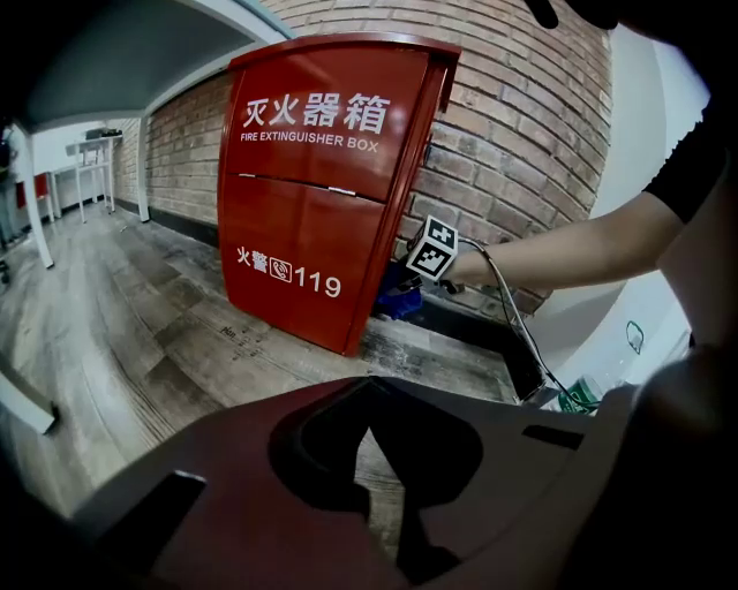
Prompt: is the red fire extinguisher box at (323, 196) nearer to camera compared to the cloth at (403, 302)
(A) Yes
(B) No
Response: (A)

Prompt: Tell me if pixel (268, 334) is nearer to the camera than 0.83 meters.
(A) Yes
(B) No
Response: (A)

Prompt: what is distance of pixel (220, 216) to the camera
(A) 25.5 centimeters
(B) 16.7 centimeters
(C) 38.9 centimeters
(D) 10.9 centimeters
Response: (A)

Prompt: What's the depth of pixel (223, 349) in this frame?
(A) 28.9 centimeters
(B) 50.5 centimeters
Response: (A)

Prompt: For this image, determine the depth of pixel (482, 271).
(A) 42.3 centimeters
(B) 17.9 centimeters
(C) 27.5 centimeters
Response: (C)

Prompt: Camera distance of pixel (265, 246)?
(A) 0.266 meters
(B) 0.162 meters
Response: (A)

